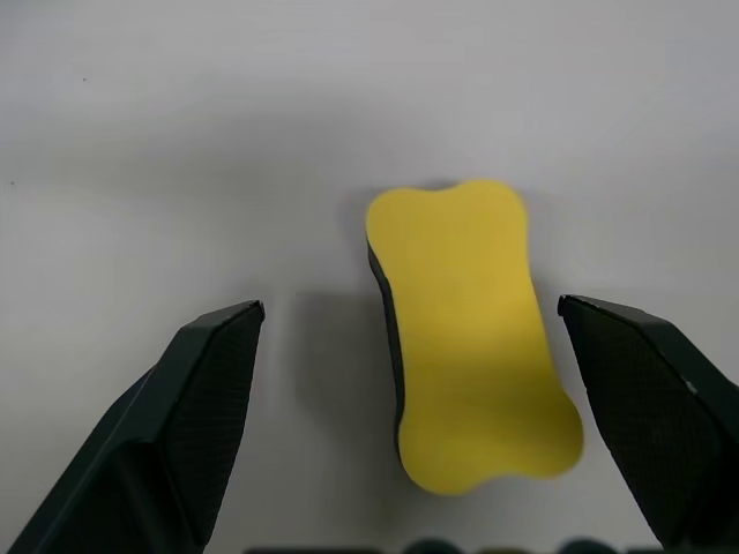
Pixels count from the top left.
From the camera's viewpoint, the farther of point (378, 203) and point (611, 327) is point (378, 203).
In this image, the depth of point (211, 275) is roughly 11.6 cm.
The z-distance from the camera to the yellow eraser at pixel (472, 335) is 9.5 cm.
